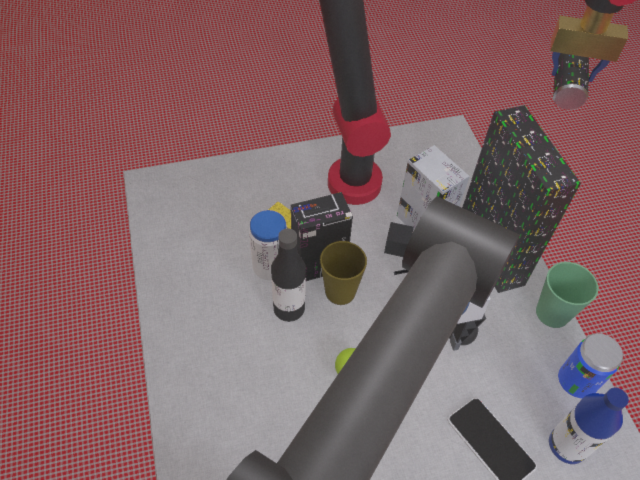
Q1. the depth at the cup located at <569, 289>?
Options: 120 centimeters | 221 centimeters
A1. 120 centimeters

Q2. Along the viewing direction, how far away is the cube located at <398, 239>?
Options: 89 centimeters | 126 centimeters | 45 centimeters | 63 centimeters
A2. 126 centimeters

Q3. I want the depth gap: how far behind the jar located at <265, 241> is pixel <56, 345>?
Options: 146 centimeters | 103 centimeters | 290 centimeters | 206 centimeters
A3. 103 centimeters

